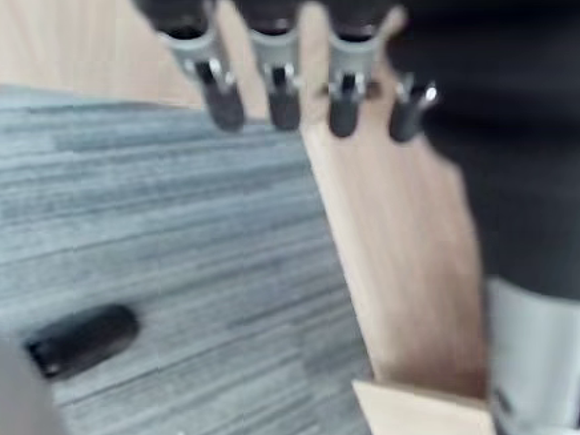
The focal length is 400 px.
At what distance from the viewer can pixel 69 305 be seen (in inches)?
21.04

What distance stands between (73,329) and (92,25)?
32.8cm

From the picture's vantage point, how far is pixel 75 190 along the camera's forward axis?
0.567 metres

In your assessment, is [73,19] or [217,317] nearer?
[73,19]

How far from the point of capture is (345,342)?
664mm

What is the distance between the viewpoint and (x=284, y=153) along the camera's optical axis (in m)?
0.697

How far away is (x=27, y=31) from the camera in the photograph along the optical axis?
0.408m

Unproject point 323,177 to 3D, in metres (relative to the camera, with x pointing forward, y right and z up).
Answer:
(0.689, 0.058, 0.070)

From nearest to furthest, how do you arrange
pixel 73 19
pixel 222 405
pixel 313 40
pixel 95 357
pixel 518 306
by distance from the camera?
pixel 518 306, pixel 73 19, pixel 313 40, pixel 95 357, pixel 222 405

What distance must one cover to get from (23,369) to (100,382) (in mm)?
347

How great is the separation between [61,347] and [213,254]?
0.696 feet

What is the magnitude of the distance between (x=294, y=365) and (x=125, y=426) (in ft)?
0.761

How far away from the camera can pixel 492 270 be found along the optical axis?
5.9 cm

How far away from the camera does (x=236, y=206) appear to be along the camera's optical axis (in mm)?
644

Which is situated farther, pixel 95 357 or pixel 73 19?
pixel 95 357

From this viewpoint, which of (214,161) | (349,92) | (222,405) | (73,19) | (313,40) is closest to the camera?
(349,92)

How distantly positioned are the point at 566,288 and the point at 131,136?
0.629 m

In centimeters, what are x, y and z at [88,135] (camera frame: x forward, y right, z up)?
(58.9, -27.1, 11.3)

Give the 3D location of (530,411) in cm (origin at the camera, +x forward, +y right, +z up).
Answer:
(6.3, 4.0, -3.2)

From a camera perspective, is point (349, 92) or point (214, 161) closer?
point (349, 92)

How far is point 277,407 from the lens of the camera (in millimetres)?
599

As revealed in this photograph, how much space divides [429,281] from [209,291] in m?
0.365

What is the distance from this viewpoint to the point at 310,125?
0.679 meters
